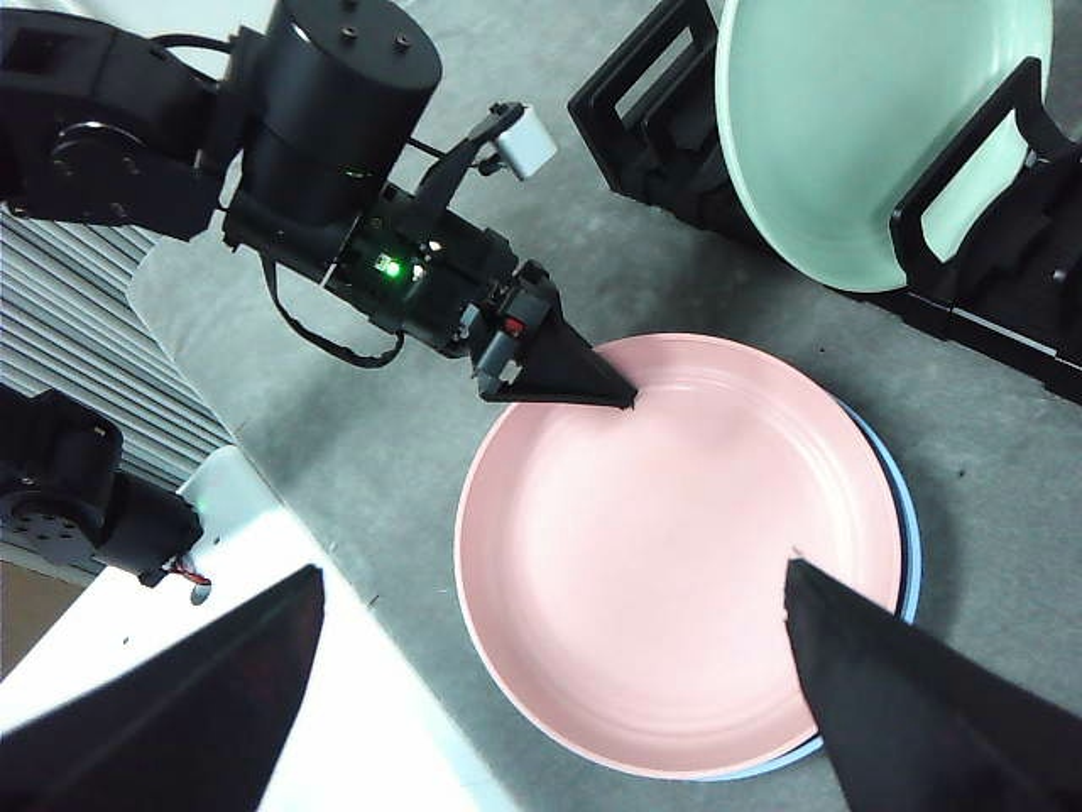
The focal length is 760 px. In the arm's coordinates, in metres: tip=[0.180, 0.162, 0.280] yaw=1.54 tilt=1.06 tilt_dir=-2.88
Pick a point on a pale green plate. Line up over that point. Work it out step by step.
Pale green plate: pixel (863, 119)
Going straight down, the gripper lands at: (846, 809)
Offset right in the image ≈ 0.083 m
Offset up in the image ≈ 0.283 m
Image right, in the arm's axes = (cos(yaw), sin(yaw)) = (cos(1.54), sin(1.54)) = (0.031, 1.000)
Image up, in the arm's axes = (-sin(yaw), cos(yaw)) = (-1.000, 0.031)
Move = offset right × image right + offset up × image up = 0.083 × (0.031, 1.000) + 0.283 × (-1.000, 0.031) = (-0.280, 0.092) m
Goal = tip + move = (0.180, 0.162) + (-0.280, 0.092) = (-0.100, 0.254) m
Length of the move = √((-0.280)² + 0.092²) = 0.295 m
Lined up before the move (within 0.02 m)? 0.295 ≥ 0.02, so no
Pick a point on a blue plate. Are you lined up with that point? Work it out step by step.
Blue plate: pixel (910, 542)
Going straight down, the gripper lands at: (846, 809)
Offset right in the image ≈ 0.051 m
Offset up in the image ≈ 0.097 m
Image right, in the arm's axes = (cos(yaw), sin(yaw)) = (cos(1.54), sin(1.54)) = (0.031, 1.000)
Image up, in the arm's axes = (-sin(yaw), cos(yaw)) = (-1.000, 0.031)
Move = offset right × image right + offset up × image up = 0.051 × (0.031, 1.000) + 0.097 × (-1.000, 0.031) = (-0.095, 0.054) m
Goal = tip + move = (0.180, 0.162) + (-0.095, 0.054) = (0.085, 0.216) m
Length of the move = √((-0.095)² + 0.054²) = 0.109 m
Lined up (within 0.02 m)? 0.109 ≥ 0.02, so no
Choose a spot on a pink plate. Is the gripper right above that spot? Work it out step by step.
Pink plate: pixel (677, 542)
Going straight down, the gripper lands at: (846, 809)
Offset right in the image ≈ -0.055 m
Offset up in the image ≈ 0.120 m
Image right, in the arm's axes = (cos(yaw), sin(yaw)) = (cos(1.54), sin(1.54)) = (0.031, 1.000)
Image up, in the arm's axes = (-sin(yaw), cos(yaw)) = (-1.000, 0.031)
Move = offset right × image right + offset up × image up = -0.055 × (0.031, 1.000) + 0.120 × (-1.000, 0.031) = (-0.122, -0.051) m
Goal = tip + move = (0.180, 0.162) + (-0.122, -0.051) = (0.058, 0.111) m
Length of the move = √((-0.122)² + (-0.051)²) = 0.132 m
Lined up (within 0.02 m)? 0.132 ≥ 0.02, so no
